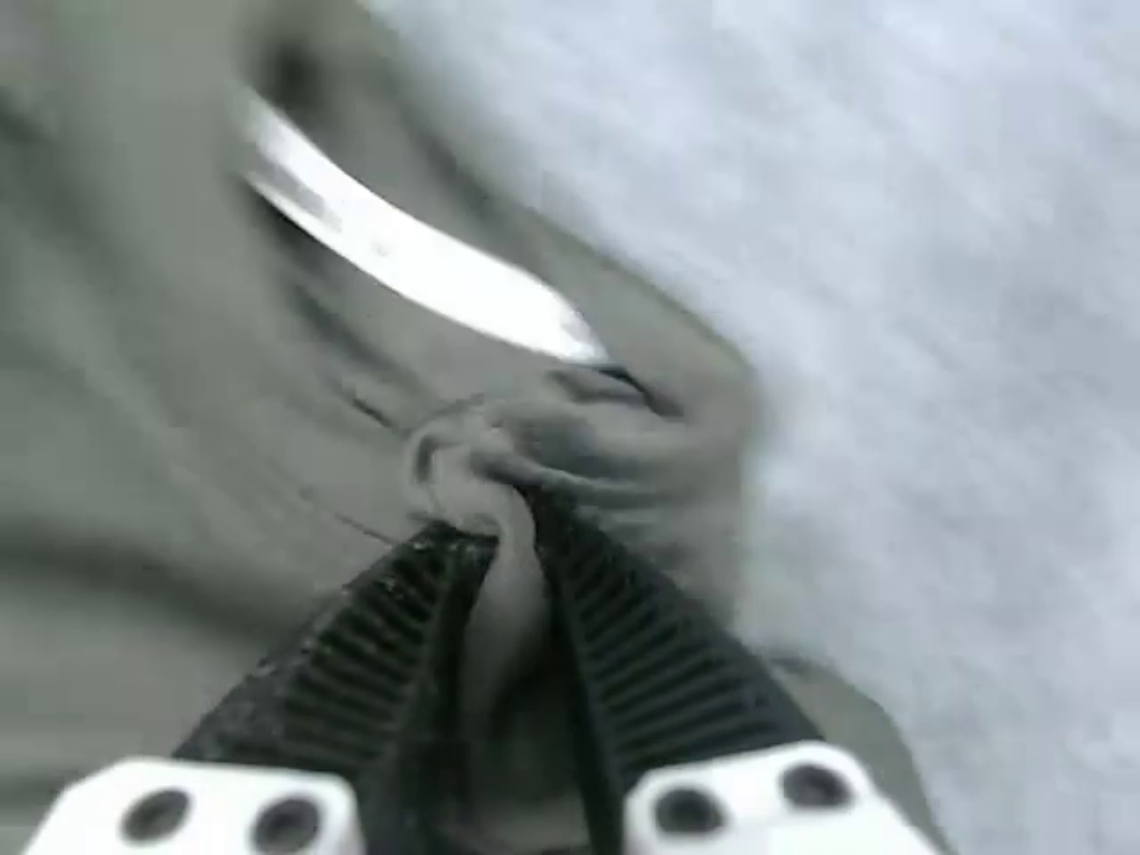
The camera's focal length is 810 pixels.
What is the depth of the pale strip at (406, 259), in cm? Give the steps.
Actual size ≈ 1.1 cm
Endpoints: (388, 287), (429, 224)
Size in pixels = √((429 − 388)² + (287 − 224)²) = 75 px
Distance = focal length × actual size / size in pixels = 810 × 1.1 / 75 = 11.9 cm
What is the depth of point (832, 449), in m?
0.14
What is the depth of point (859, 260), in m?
0.13
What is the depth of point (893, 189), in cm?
12.5
